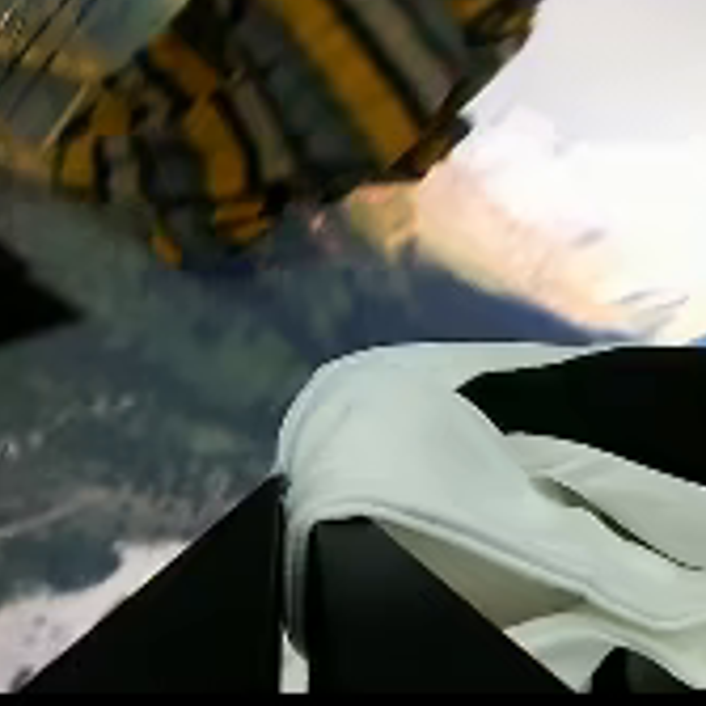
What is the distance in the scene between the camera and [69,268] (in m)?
0.780

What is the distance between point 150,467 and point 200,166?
0.238 metres

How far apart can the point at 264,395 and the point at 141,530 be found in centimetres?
12.5

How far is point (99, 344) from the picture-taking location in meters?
0.735

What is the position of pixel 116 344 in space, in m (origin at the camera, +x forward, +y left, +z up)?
(0.731, 0.181, 0.007)

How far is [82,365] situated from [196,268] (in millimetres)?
115

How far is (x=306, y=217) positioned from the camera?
0.735 meters

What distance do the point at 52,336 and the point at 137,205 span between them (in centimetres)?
12.7

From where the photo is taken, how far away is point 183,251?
75.2 cm

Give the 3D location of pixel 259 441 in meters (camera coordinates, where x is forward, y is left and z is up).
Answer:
(0.657, 0.063, -0.061)

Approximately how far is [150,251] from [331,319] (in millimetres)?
174

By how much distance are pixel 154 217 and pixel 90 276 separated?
0.070m

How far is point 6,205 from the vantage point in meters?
0.834

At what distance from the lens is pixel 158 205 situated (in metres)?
0.770

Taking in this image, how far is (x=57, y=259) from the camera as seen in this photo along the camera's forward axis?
78.8 cm

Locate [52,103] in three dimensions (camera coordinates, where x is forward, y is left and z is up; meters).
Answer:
(0.872, 0.272, 0.226)

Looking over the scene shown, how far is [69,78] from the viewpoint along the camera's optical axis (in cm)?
87.8

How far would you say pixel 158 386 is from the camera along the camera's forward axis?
702mm
